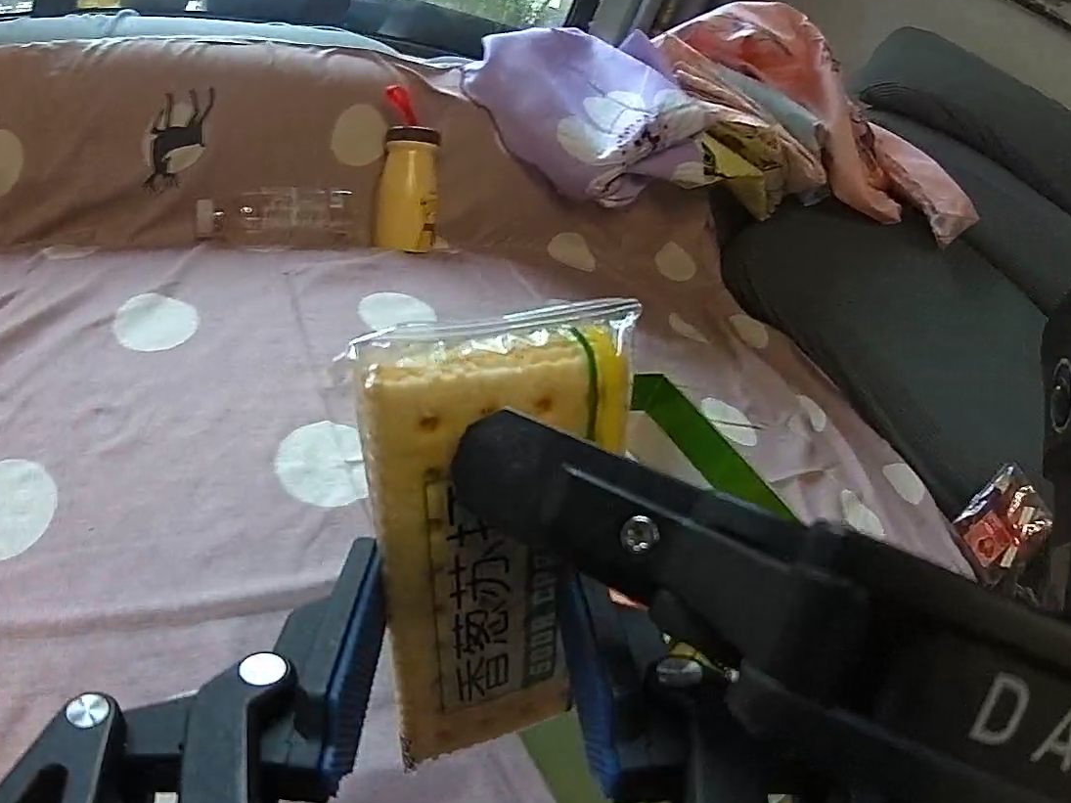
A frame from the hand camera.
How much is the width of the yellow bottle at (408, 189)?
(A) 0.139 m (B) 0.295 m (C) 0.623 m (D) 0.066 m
D

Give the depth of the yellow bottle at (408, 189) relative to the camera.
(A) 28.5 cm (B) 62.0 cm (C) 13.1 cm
B

